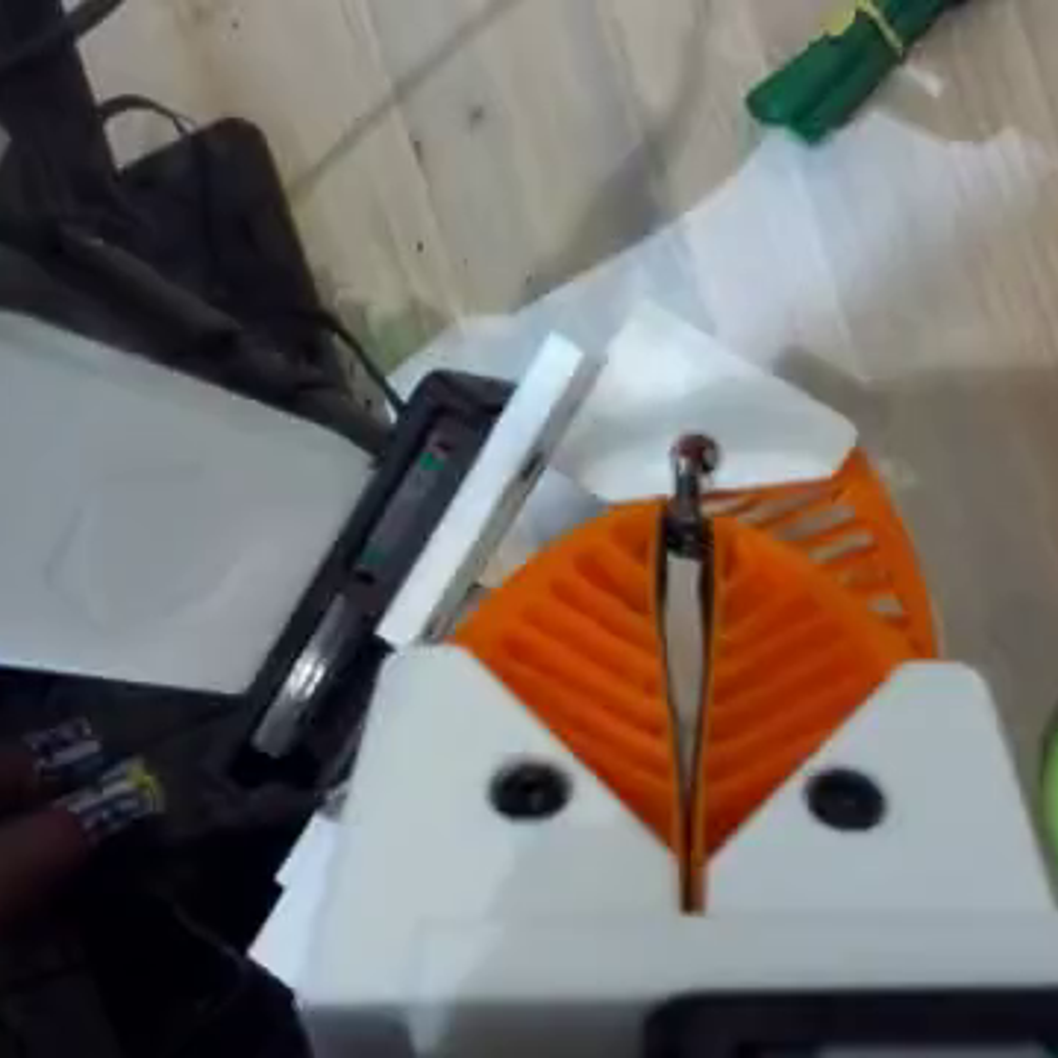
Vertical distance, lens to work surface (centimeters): 39
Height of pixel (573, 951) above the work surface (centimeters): 33
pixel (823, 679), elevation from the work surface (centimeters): 28
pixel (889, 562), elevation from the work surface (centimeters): 17
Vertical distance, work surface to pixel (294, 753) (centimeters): 20
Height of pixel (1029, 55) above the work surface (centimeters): 0
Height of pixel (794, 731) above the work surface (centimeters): 29
